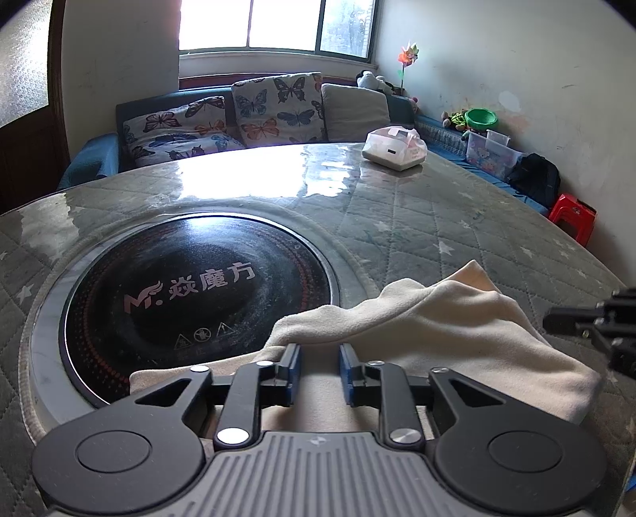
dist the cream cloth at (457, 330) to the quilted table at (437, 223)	208 millimetres
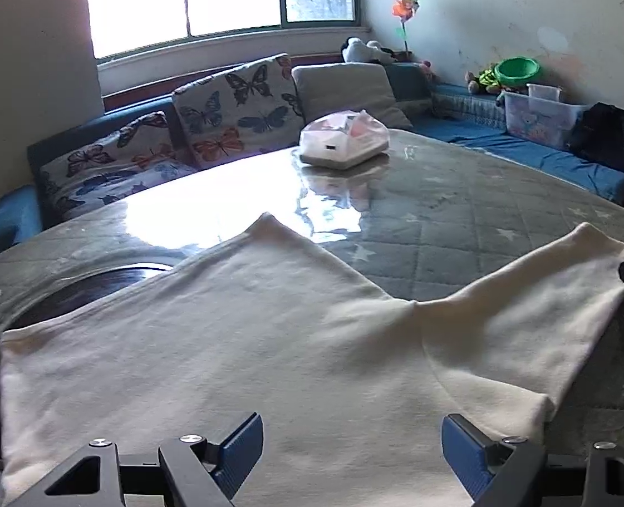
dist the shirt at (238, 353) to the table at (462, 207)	293 millimetres
